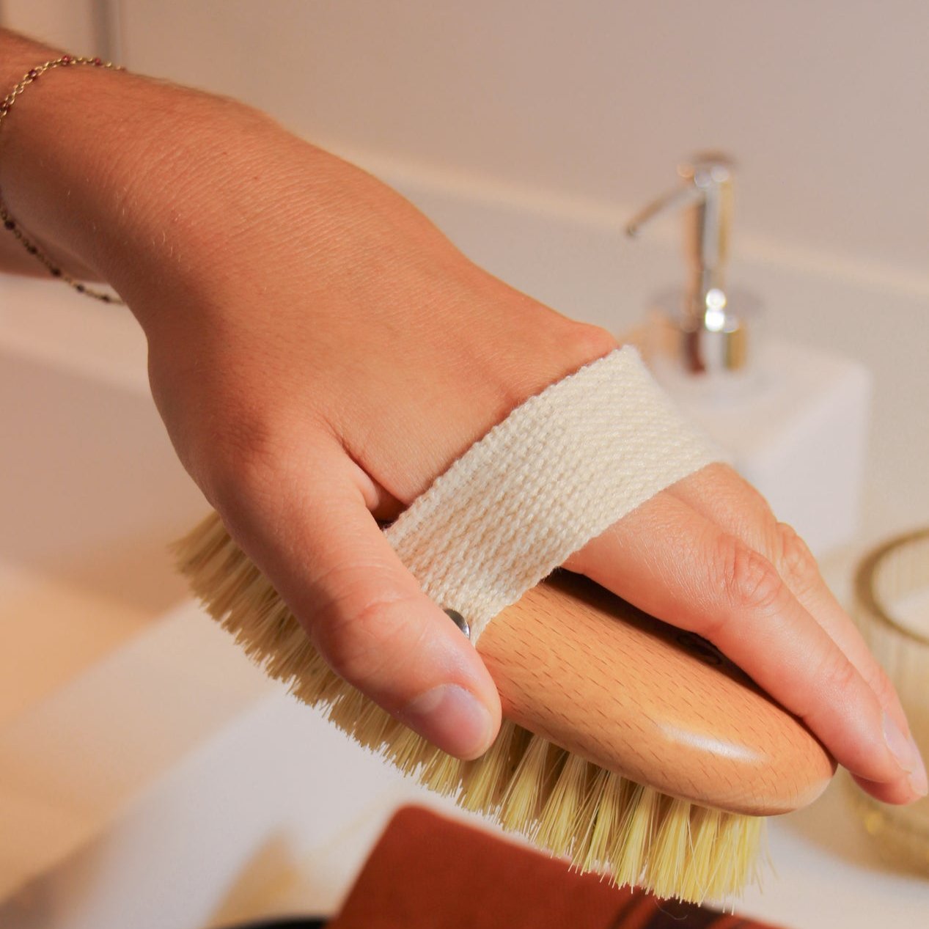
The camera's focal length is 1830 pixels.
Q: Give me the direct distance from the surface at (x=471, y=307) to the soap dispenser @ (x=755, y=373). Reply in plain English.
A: Taking depth into account, the surface at (x=471, y=307) and the soap dispenser @ (x=755, y=373) are 0.267 m apart.
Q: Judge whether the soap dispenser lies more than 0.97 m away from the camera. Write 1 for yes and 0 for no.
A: 0
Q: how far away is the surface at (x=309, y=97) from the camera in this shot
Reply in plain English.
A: The distance from the camera to the surface at (x=309, y=97) is 0.771 m.
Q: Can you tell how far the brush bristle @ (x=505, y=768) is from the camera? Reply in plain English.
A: Seen from the camera, the brush bristle @ (x=505, y=768) lies at a depth of 0.375 m.
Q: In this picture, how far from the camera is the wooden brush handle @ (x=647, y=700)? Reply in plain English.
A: The camera sees the wooden brush handle @ (x=647, y=700) at a depth of 0.339 m.
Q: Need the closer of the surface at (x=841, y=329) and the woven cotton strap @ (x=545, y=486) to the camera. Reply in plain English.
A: Comparing the surface at (x=841, y=329) with the woven cotton strap @ (x=545, y=486), the nearer to the camera is the woven cotton strap @ (x=545, y=486).
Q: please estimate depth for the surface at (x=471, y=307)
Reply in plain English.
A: Relative to the camera, the surface at (x=471, y=307) sits at a depth of 0.373 m.
